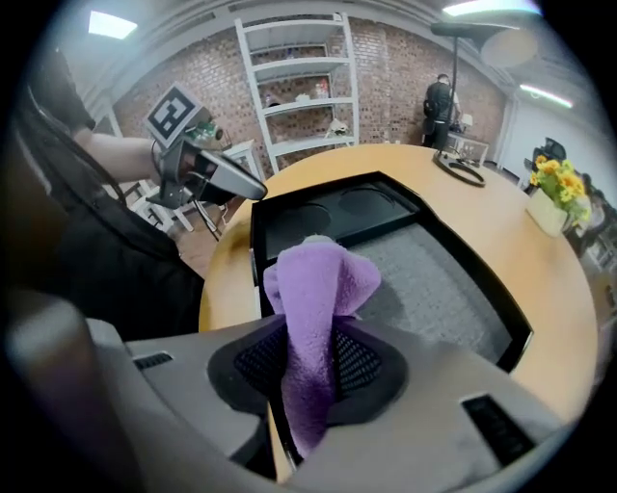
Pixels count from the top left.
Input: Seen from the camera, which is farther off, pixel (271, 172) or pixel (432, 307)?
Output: pixel (271, 172)
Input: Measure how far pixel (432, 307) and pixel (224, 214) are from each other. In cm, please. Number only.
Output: 215.9
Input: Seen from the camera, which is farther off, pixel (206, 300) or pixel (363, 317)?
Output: pixel (206, 300)
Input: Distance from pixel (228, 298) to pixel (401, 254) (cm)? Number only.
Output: 20.9
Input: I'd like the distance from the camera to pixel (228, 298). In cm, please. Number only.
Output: 16.0
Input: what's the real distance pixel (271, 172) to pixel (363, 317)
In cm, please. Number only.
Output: 233.4
